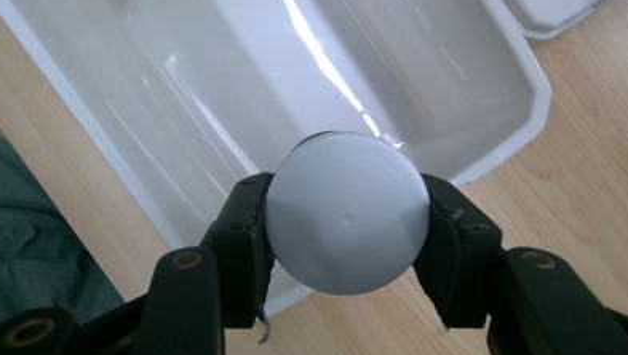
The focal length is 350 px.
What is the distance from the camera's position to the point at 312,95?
27.1 centimetres

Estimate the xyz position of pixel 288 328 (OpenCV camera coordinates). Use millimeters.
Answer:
(-21, 126, 287)

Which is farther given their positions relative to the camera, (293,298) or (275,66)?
(275,66)

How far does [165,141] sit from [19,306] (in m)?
0.29

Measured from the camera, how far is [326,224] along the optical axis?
8.4 centimetres

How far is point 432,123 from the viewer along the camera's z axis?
0.27 meters

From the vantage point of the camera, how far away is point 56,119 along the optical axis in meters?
0.27

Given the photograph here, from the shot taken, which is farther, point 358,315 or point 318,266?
point 358,315

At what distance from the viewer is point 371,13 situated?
0.871 feet

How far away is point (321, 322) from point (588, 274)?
0.23 meters

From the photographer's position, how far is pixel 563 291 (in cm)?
6.0

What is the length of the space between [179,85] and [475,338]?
31.7cm

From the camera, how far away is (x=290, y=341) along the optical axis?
0.29 meters

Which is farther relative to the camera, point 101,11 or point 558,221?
point 558,221

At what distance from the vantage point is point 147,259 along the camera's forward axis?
282 mm

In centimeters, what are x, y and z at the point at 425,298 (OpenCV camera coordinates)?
(9.3, 10.0, 28.7)

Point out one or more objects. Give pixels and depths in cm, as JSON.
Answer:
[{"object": "round white cap", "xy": [345, 211], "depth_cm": 8.3}]

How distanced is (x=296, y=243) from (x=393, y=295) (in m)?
0.23
